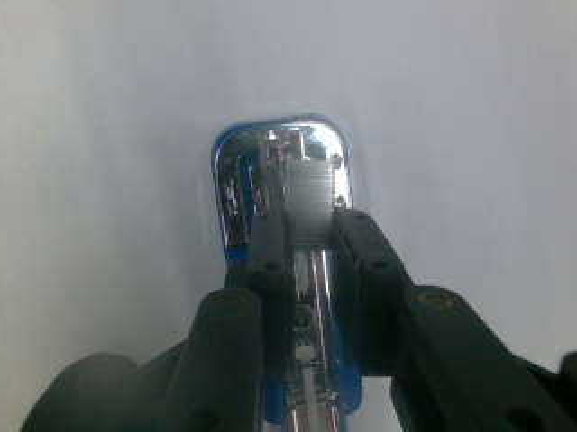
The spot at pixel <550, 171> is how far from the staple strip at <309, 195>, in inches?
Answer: ~5.2 inches
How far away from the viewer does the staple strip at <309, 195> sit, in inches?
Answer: Looks like 4.1 inches.
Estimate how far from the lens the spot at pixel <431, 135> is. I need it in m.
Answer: I'd estimate 0.172 metres.
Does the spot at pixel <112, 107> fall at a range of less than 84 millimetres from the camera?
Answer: No.
